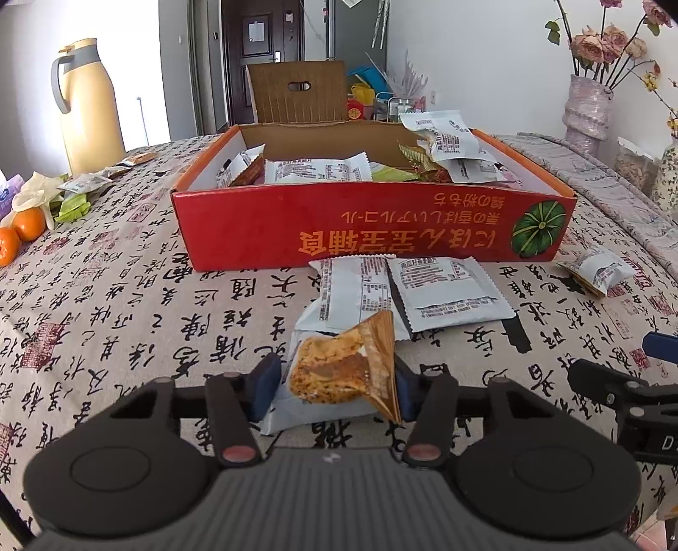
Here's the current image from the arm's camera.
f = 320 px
The surface at (x=499, y=409) has a depth from the camera of 72 mm.
From the viewpoint of this photo, the surface at (x=273, y=271) is 234 mm away.
Judging by eye, the surface at (x=358, y=31) is 2227 mm from the camera.
The surface at (x=476, y=63) appears at a camera distance of 1126 mm.
Between the surface at (x=203, y=83) and the surface at (x=245, y=448), the more distant from the lens is the surface at (x=203, y=83).
The range from the camera to the surface at (x=198, y=346) is 178 mm.
